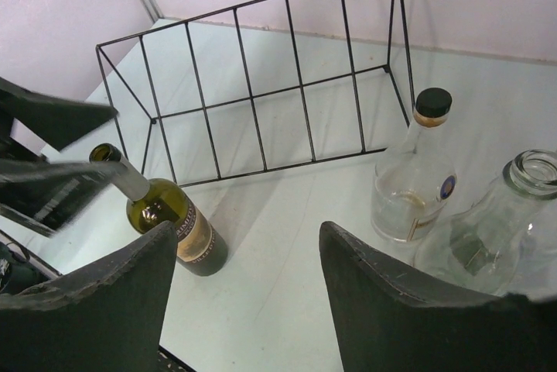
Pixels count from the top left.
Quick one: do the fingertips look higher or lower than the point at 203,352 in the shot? Higher.
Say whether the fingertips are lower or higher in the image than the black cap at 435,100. Lower.
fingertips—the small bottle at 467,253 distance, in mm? Approx. 232 mm.
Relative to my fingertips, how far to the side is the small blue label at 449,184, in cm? Right by 22.0 cm.
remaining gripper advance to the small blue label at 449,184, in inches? Approx. 5.9 in.
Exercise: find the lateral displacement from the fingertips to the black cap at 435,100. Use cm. Right by 16.6 cm.
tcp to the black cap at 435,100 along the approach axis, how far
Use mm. Approx. 163 mm.
